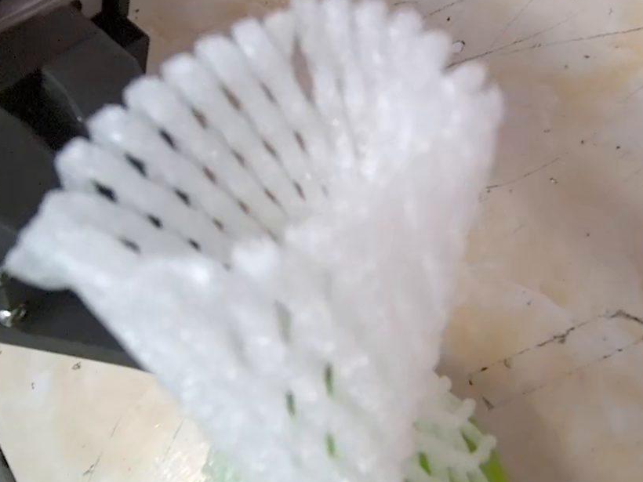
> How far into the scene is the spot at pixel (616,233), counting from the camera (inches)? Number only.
7.1
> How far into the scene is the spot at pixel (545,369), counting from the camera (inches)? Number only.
6.6
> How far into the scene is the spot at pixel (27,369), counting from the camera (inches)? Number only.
8.9
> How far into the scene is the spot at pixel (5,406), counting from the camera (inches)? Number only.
8.7
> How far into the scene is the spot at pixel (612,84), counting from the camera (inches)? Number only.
8.1
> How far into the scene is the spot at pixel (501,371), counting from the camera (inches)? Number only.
6.7
